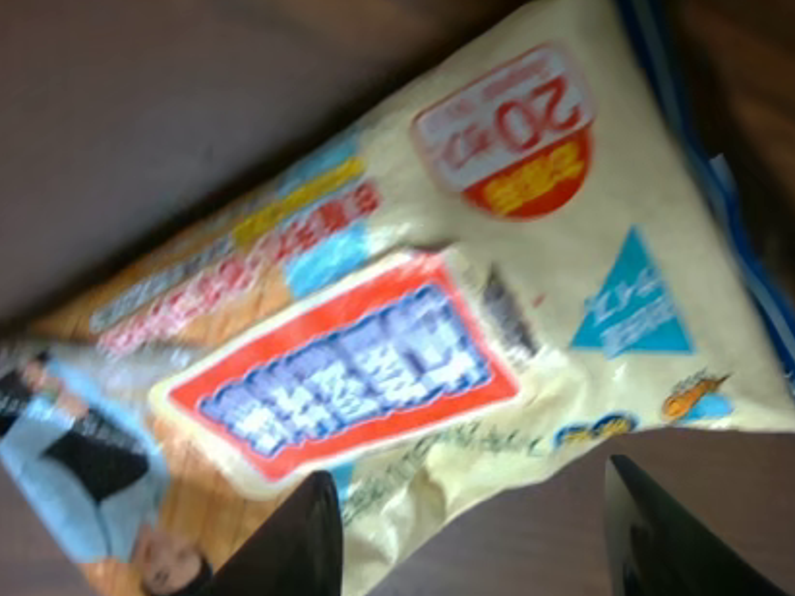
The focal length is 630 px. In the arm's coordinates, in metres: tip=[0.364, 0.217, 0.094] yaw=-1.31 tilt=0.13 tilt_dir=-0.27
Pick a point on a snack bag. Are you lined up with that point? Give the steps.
Snack bag: pixel (463, 304)
Where the gripper would land: (439, 351)
Offset right in the picture ≈ 0.006 m
Offset up in the picture ≈ 0.012 m
Picture right, in the arm's axes = (cos(yaw), sin(yaw)) = (cos(-1.31), sin(-1.31)) = (0.258, -0.966)
Picture up, in the arm's axes = (-sin(yaw), cos(yaw)) = (0.966, 0.258)
Move = offset right × picture right + offset up × picture up = 0.006 × (0.258, -0.966) + 0.012 × (0.966, 0.258) = (0.013, -0.003) m
Target = tip + move = (0.364, 0.217) + (0.013, -0.003) = (0.377, 0.214) m
Length of the move = √(0.013² + (-0.003)²) = 0.013 m
Lined up (within 0.02 m)? 0.013 < 0.02, so yes
